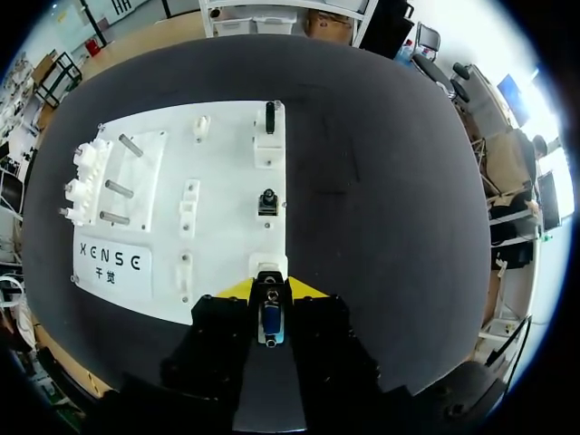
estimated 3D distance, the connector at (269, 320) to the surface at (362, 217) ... 14.9 cm
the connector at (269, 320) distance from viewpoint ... 9.5 cm
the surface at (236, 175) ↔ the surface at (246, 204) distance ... 3.2 cm
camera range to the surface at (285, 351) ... 16.1 cm
